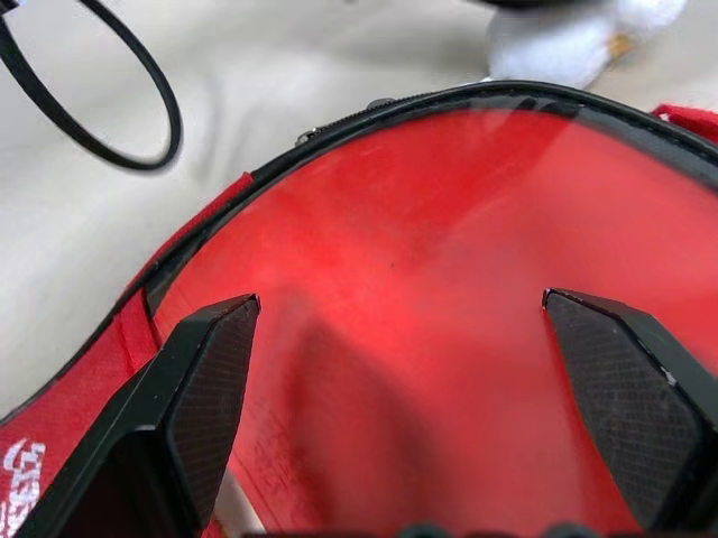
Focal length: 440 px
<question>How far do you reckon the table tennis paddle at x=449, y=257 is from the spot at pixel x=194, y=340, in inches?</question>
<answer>about 2.9 in</answer>
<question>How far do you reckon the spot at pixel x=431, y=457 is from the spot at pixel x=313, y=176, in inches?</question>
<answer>about 3.6 in</answer>
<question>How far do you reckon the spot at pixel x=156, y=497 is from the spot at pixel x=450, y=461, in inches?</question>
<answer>about 2.4 in</answer>
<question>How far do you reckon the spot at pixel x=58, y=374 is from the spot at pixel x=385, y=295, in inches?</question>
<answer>about 4.0 in</answer>
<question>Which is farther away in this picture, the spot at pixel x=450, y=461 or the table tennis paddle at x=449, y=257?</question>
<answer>the table tennis paddle at x=449, y=257</answer>
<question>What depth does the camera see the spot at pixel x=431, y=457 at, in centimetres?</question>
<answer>about 9.8 cm</answer>
